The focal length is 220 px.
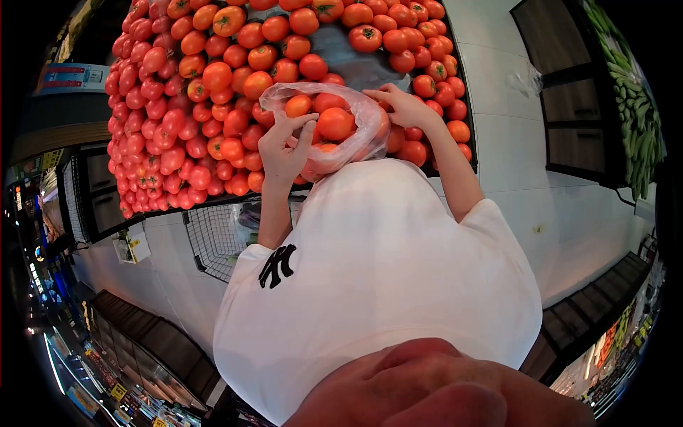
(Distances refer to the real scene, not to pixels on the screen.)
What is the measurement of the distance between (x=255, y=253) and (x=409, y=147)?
0.411 meters

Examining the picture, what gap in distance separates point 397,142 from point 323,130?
0.562 ft

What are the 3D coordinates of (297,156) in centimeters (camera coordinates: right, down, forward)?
(-6.0, -7.9, 30.7)

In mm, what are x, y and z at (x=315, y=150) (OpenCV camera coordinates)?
(-38, -100, 349)

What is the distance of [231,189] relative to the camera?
58.0 centimetres

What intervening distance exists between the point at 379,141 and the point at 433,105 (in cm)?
20.0

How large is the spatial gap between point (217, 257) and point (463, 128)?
54.62 inches

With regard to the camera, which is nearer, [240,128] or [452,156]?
[452,156]

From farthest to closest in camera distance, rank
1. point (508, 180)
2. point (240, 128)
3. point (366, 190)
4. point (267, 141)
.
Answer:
point (508, 180) → point (240, 128) → point (366, 190) → point (267, 141)

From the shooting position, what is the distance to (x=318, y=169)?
393 millimetres

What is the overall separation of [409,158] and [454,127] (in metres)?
0.166

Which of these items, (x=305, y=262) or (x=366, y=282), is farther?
(x=305, y=262)

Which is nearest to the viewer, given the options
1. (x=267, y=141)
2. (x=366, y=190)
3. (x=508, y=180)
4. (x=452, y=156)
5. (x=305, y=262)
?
(x=305, y=262)

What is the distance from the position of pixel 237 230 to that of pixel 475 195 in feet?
4.027

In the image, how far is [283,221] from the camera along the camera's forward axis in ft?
1.192

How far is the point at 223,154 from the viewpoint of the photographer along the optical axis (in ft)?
1.570

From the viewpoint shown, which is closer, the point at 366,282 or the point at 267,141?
the point at 366,282

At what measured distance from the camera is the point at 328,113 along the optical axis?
1.259 feet

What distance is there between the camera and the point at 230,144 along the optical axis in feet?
1.572

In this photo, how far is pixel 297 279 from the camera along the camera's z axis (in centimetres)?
23.1

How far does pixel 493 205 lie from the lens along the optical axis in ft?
1.182

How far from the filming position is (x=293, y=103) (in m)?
0.411

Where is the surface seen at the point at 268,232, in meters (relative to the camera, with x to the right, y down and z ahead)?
(-0.127, 0.039, 0.381)
